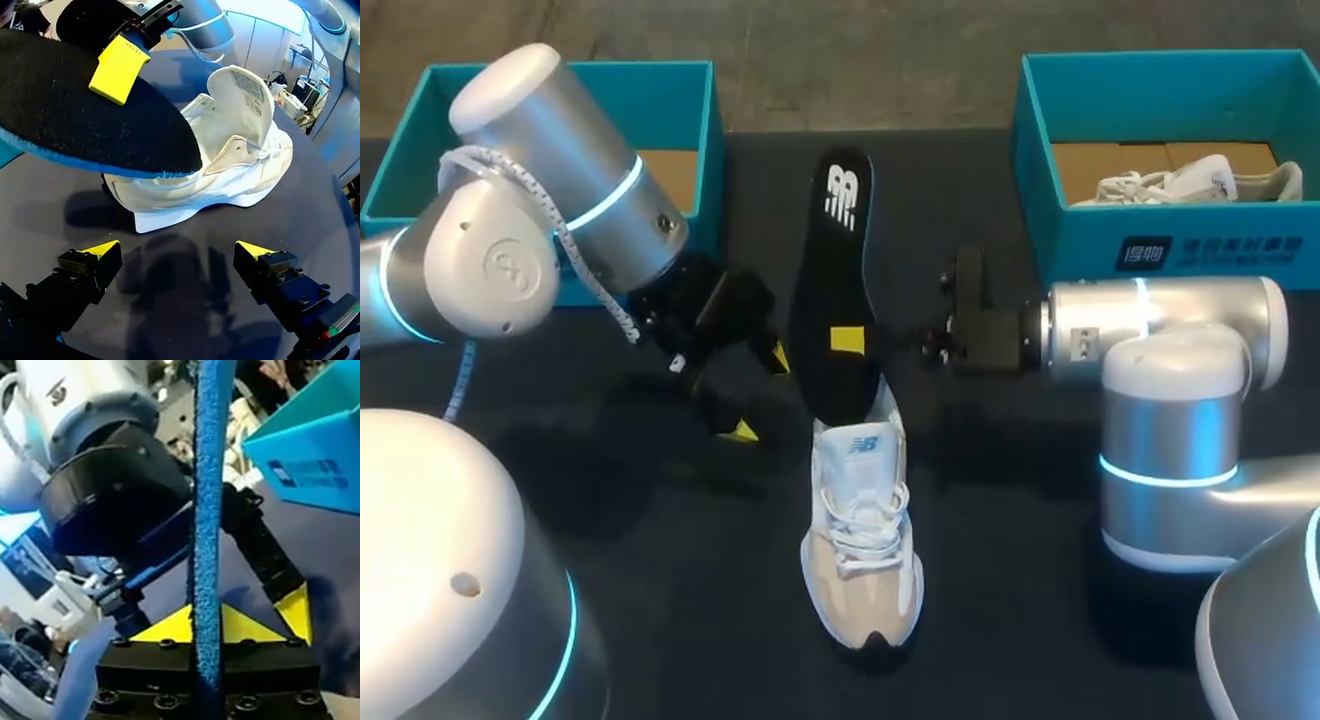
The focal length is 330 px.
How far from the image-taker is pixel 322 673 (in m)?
0.254

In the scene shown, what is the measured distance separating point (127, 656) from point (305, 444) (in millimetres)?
367

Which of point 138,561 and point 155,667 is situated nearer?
point 155,667

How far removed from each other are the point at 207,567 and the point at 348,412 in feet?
0.858

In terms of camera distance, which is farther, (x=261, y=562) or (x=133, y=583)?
(x=133, y=583)

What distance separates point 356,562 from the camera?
1.075 feet

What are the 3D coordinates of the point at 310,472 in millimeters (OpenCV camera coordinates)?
(179, -89, 427)

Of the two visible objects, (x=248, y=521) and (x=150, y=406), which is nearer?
(x=248, y=521)

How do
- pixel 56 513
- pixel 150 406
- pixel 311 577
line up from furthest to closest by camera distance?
pixel 311 577
pixel 150 406
pixel 56 513

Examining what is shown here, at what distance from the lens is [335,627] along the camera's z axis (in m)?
0.284

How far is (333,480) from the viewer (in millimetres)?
381

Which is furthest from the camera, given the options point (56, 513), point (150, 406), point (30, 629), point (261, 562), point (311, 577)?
point (30, 629)

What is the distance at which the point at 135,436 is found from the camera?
0.203 metres

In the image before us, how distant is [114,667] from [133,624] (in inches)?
5.97

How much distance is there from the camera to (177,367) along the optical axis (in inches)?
273.88

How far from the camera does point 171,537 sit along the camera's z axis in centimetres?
21.6

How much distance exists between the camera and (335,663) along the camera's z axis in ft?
0.821

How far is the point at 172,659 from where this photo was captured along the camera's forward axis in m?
0.084

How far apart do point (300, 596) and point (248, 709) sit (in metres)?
0.122

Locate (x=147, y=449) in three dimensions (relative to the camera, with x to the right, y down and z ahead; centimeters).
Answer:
(-2.0, -5.5, 19.7)

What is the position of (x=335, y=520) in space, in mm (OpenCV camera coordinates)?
(214, -22, 425)

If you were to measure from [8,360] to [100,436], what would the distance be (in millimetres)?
6753

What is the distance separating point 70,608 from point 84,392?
4.625 meters
